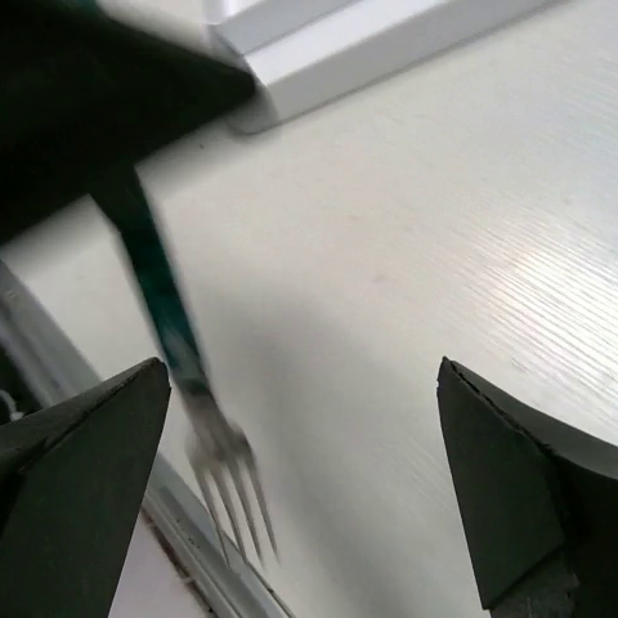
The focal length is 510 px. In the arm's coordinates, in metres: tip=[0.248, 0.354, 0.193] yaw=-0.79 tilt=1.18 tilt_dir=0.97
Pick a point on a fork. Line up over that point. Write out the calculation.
Fork: at (121, 198)
Where the gripper would land: (432, 411)
Error right in the picture ~ -0.019 m
Error up in the picture ~ 0.034 m
Picture right, in the arm's axes = (cos(yaw), sin(yaw)) = (cos(-0.79), sin(-0.79)) = (0.704, -0.710)
Picture up, in the arm's axes = (-sin(yaw), cos(yaw)) = (0.710, 0.704)
Move = error right * picture right + error up * picture up = -0.019 * (0.704, -0.710) + 0.034 * (0.710, 0.704) = (0.011, 0.037) m
Goal = tip + move = (0.248, 0.354) + (0.011, 0.037) = (0.259, 0.391) m
Distance to move = sqrt(0.011**2 + 0.037**2) = 0.039 m
Lined up before moving (within 0.02 m)? 0.039 >= 0.02, so no
